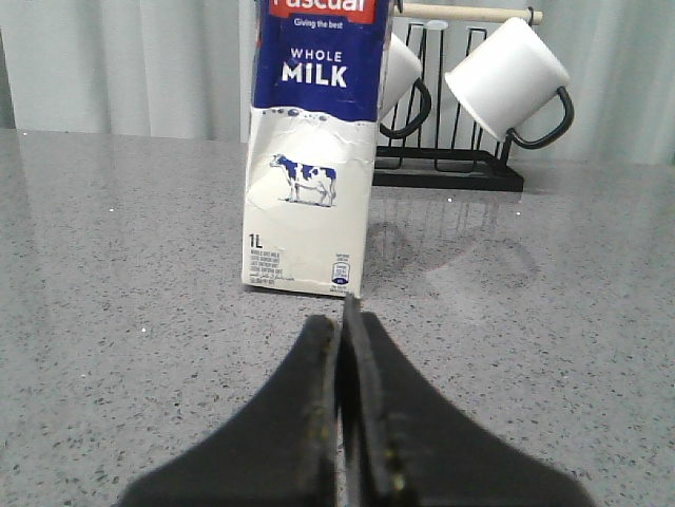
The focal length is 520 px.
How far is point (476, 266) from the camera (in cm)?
38.2
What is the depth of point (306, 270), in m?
0.313
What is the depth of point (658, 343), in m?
0.299
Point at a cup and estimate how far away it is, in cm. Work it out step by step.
Pixel: (512, 74)
Edge pixels: (479, 46), (558, 137)
Size in the image = sqrt((558 - 479)^2 + (137 - 46)^2) = 121 px
Real size: about 11.6 cm
Depth = focal length * real size / size in the image = 520 * 11.6 / 121 = 49.9 cm
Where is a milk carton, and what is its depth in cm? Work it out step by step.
Pixel: (320, 58)
Edge pixels: (250, 140), (374, 148)
Size in the image = sqrt((374 - 250)^2 + (148 - 140)^2) = 124 px
Real size: about 6.9 cm
Depth = focal length * real size / size in the image = 520 * 6.9 / 124 = 28.9 cm
